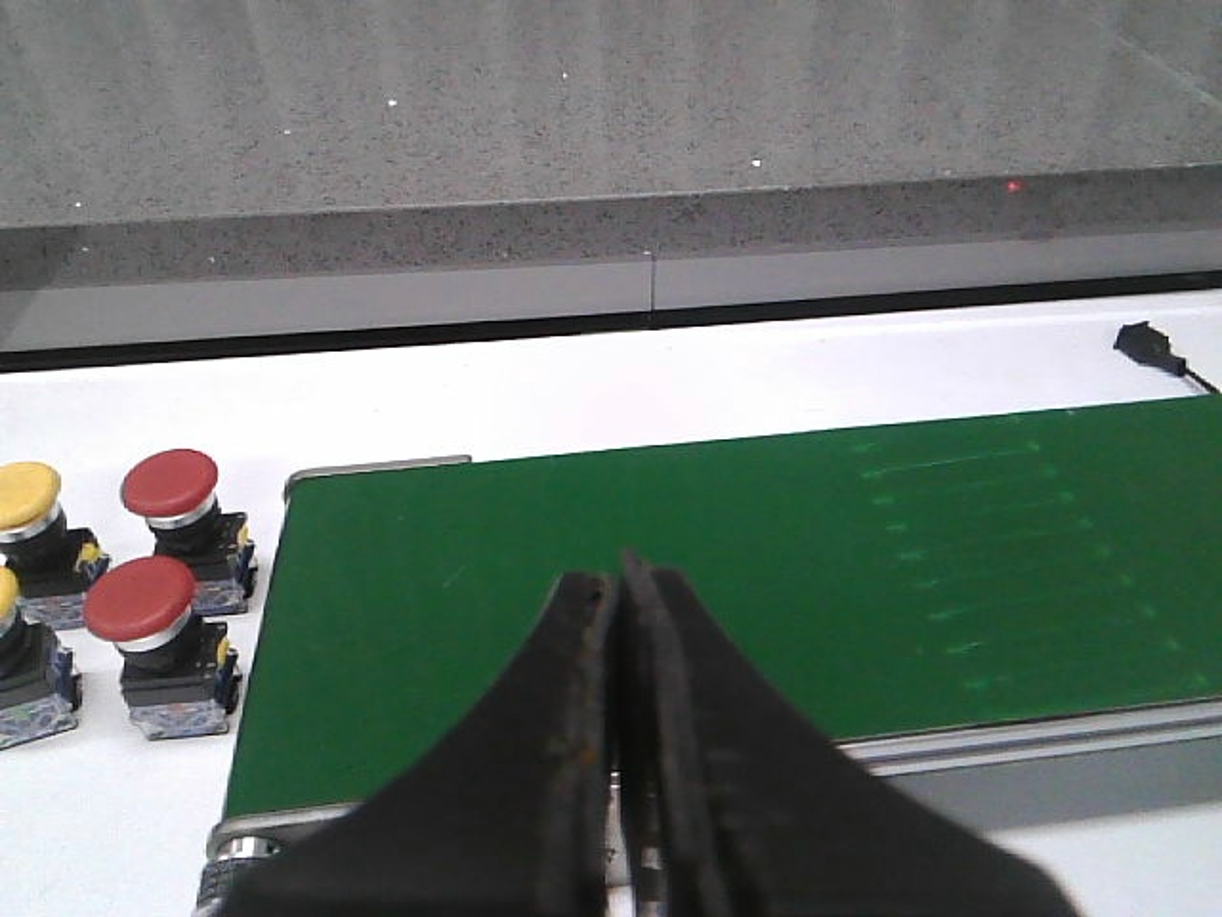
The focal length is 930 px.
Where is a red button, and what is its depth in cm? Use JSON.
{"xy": [172, 482], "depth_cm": 38.9}
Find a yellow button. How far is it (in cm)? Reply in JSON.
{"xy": [27, 482], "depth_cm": 39.0}
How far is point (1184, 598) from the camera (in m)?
0.342
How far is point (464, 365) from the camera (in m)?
0.572
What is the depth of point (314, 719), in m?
0.310
